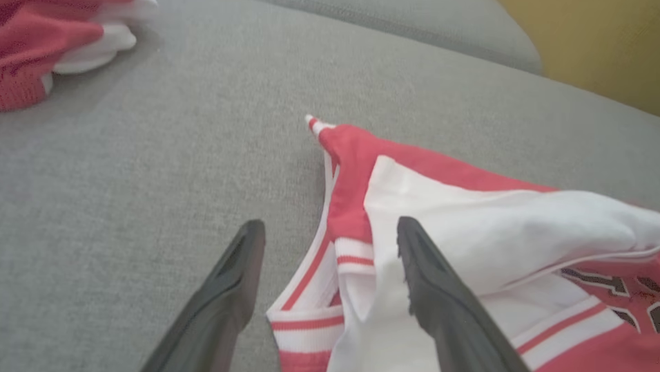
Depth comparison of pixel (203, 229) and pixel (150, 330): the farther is pixel (203, 229).
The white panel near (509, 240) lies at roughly 14.3 cm from the camera.
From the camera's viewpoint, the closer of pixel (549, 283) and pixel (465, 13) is pixel (549, 283).
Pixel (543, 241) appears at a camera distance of 14.4 cm.
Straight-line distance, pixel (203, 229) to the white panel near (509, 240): 13.8 cm.
